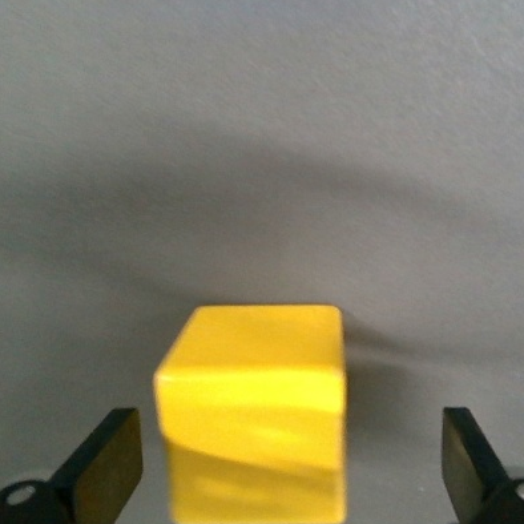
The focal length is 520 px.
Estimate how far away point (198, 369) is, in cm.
13.1
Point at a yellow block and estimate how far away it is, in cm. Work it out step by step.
Pixel: (250, 382)
Edge pixels: (158, 415), (343, 415)
Span in the image = 343 - 158 = 185 px
Physical span ≈ 4.7 cm
Depth = focal length * physical span / span in the image = 520 * 4.7 / 185 = 13.2 cm
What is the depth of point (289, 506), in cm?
13.7
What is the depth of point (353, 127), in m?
0.167
